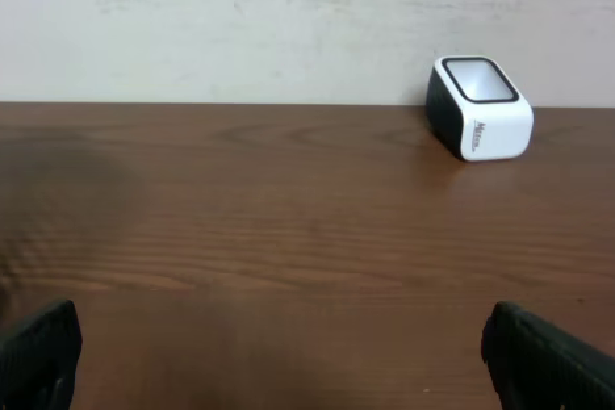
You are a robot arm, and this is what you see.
<question>is the scanner on the gripper's right side
True or false?</question>
<answer>true</answer>
<question>From the tips of the fingers, how far forward along the approach axis is the scanner? Measure in cm. Leave out the unit.</question>
<answer>37.2</answer>
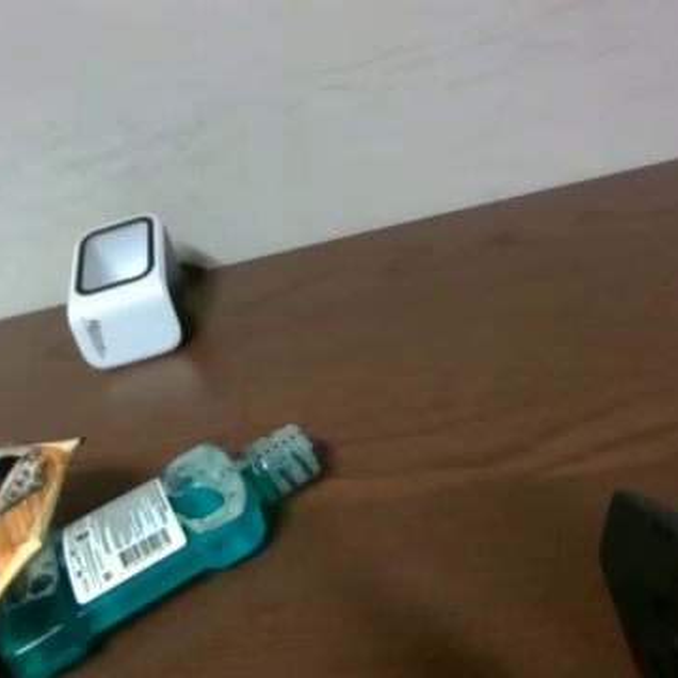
<question>is the teal bottle at 151,543 on the gripper's right side
True or false?</question>
<answer>false</answer>
<question>From the tips of the fingers, how far forward along the approach axis is the teal bottle at 151,543? Measure in cm. Leave out the unit.</question>
<answer>14.6</answer>
